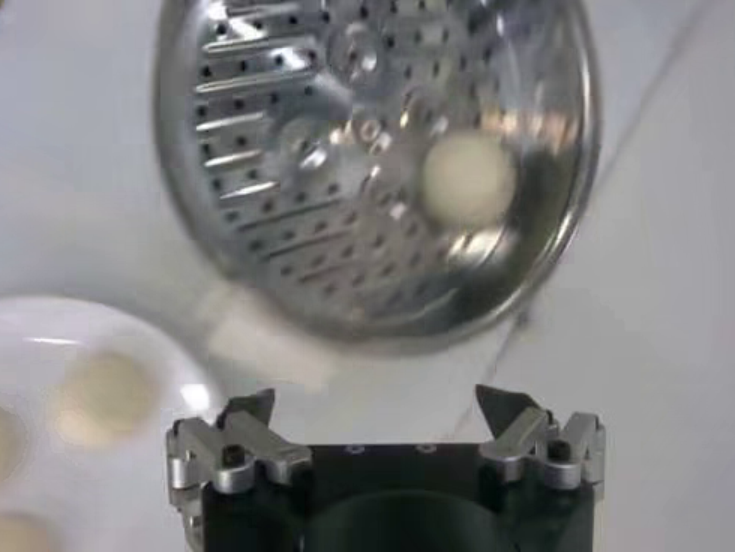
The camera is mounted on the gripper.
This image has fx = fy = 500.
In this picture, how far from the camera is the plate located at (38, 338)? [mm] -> 412 millimetres
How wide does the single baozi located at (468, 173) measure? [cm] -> 6.7 centimetres
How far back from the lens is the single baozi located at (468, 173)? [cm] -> 35.7 centimetres
